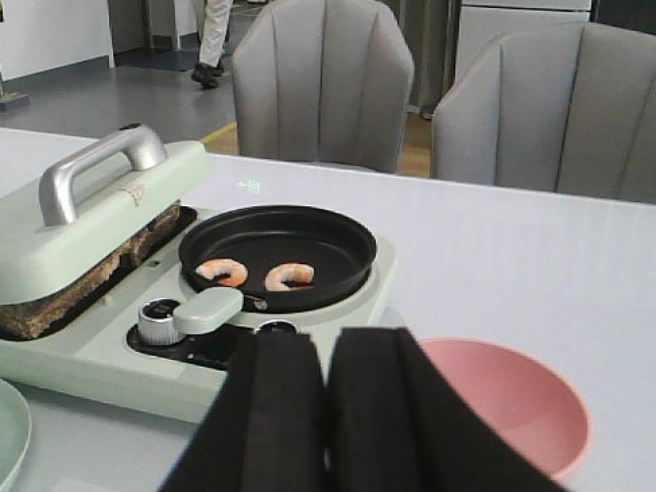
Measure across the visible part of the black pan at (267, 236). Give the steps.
Real size ≈ 15.6 cm
Opposite edges: (181, 258), (372, 258)
Apparent size = 372 - 181 = 191 px
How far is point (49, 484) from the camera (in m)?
0.414
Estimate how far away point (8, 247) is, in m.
0.449
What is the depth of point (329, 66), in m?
1.846
